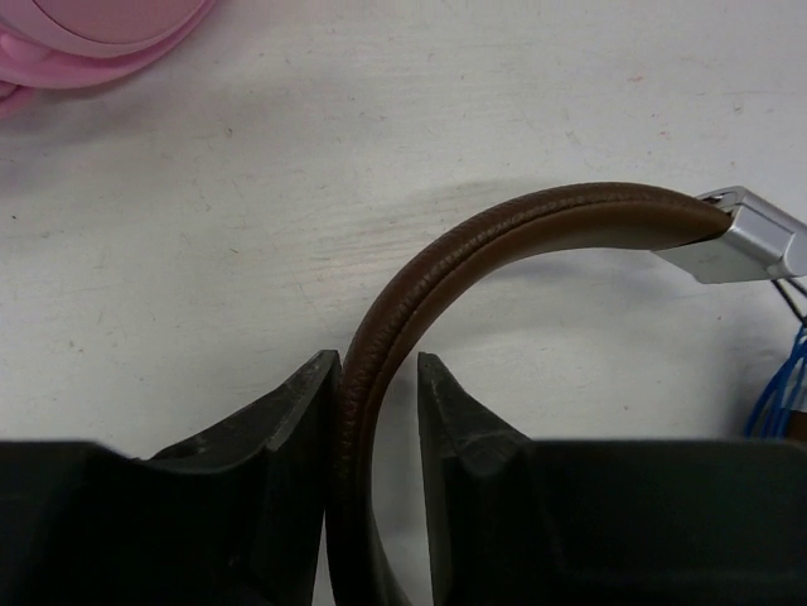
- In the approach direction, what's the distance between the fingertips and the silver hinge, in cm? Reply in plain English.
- 0.7 centimeters or so.
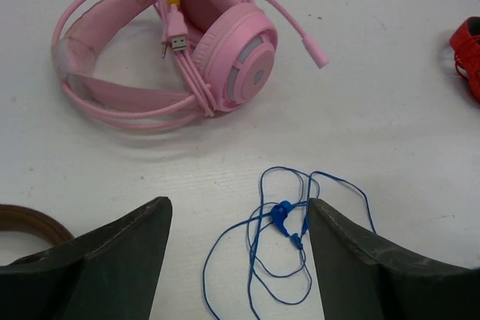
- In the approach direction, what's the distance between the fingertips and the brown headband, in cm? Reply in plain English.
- 3.9 centimeters or so.
